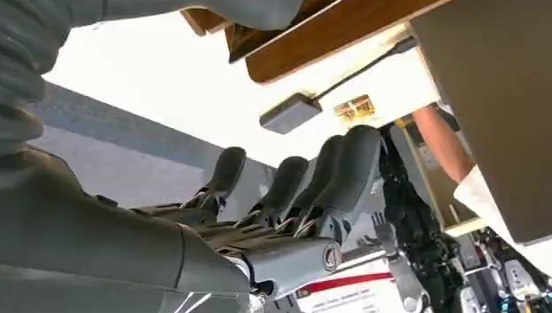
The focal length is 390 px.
Of pixel (542,69) and pixel (132,89), which lies nearer to the camera?
pixel (542,69)
Of pixel (320,102) and pixel (469,57), which lies nearer to the camera?
pixel (469,57)
Of pixel (511,80) and pixel (314,140), which lies nearer to the camera?
pixel (511,80)
Need depth of pixel (519,268) from the camera.
141.0 in
Estimate the distance that separates pixel (542,69) and pixel (519,268).
162.8 in
Find the distance between pixel (132,89) and pixel (469,57).
12.8 in
